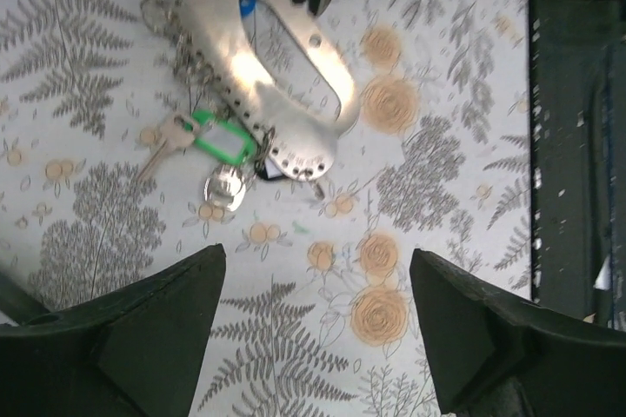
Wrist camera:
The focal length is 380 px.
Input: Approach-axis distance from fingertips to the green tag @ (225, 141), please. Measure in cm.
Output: 10.9 cm
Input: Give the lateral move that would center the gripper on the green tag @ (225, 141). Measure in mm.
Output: left 60 mm
